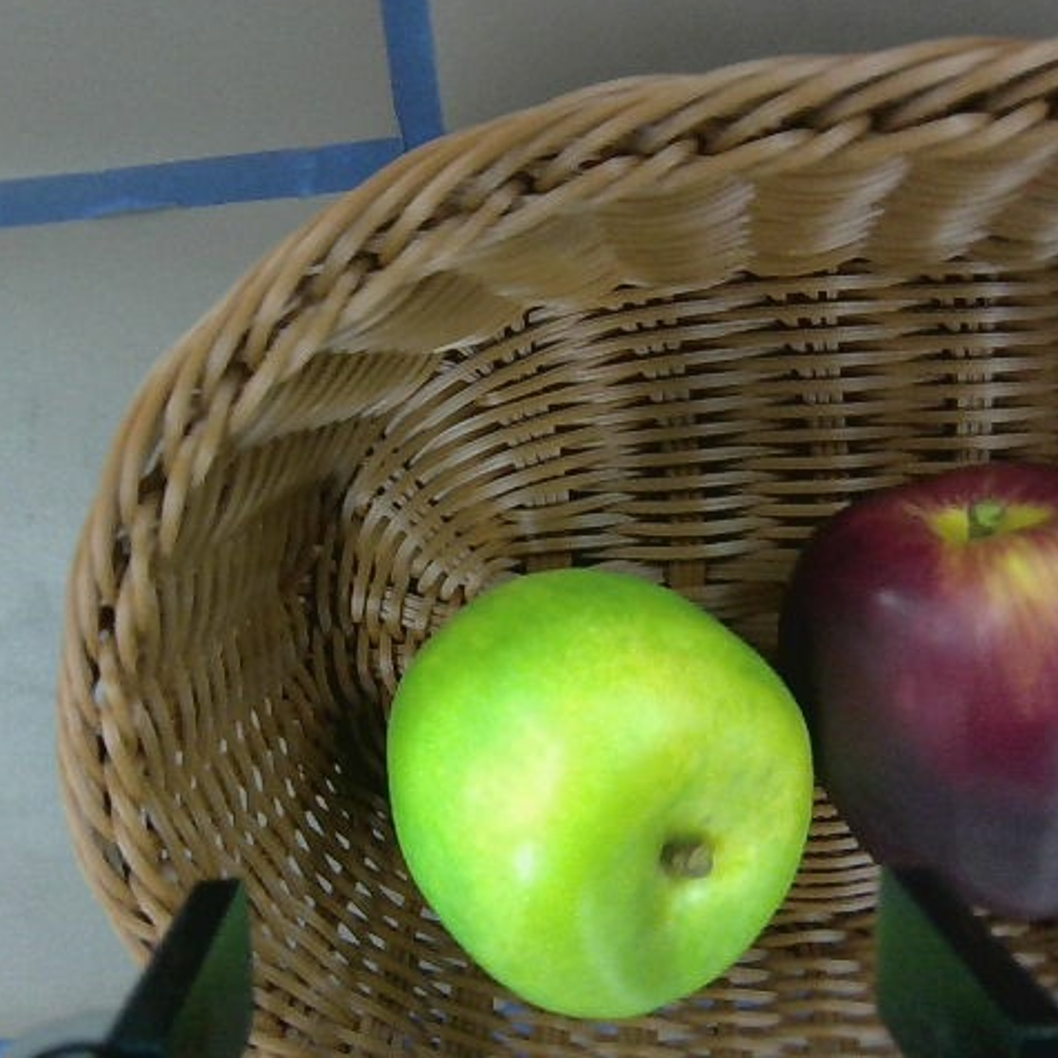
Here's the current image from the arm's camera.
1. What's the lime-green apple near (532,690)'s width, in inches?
3.4 in
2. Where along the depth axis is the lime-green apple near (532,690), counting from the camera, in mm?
189 mm
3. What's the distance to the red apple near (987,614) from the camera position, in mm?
185 mm
